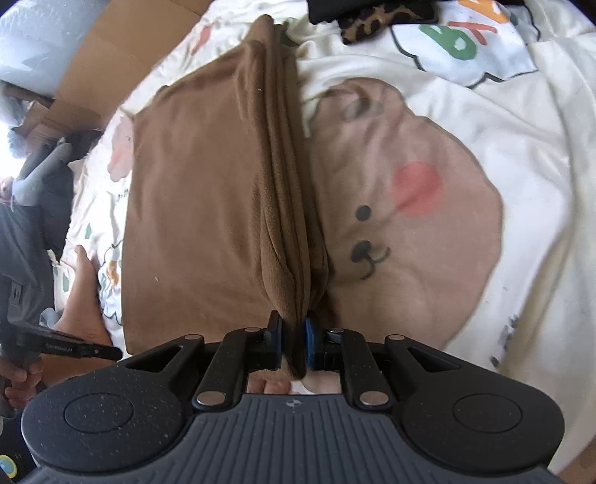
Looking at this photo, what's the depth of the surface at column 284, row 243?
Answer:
Depth: 147 millimeters.
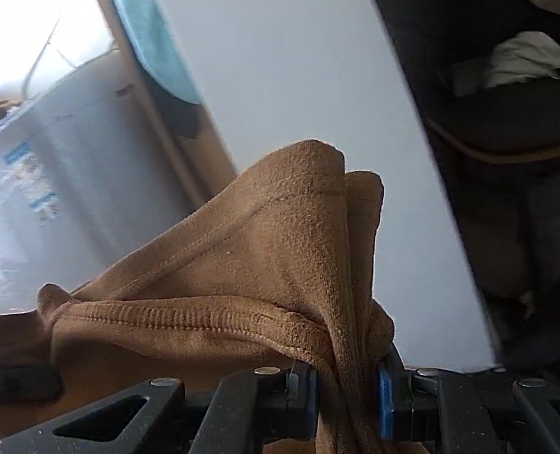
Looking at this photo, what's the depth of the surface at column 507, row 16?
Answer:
Depth: 922 millimeters.
